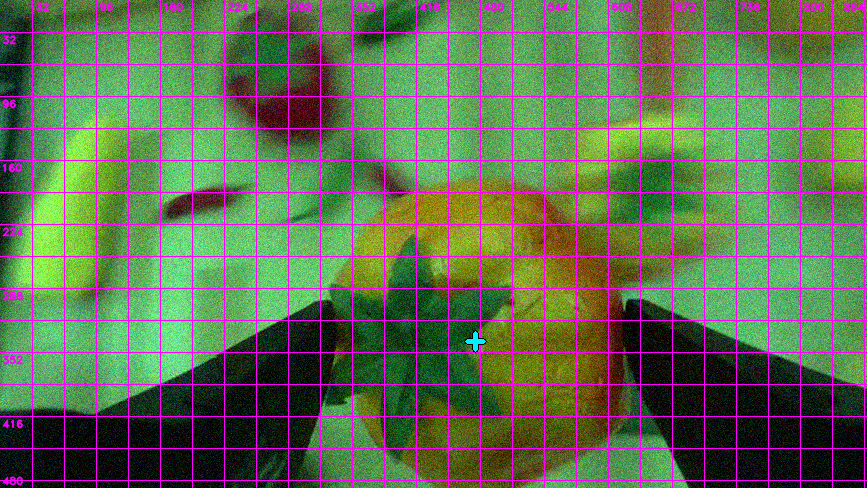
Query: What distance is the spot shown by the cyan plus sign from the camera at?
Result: Around 3.5 inches.
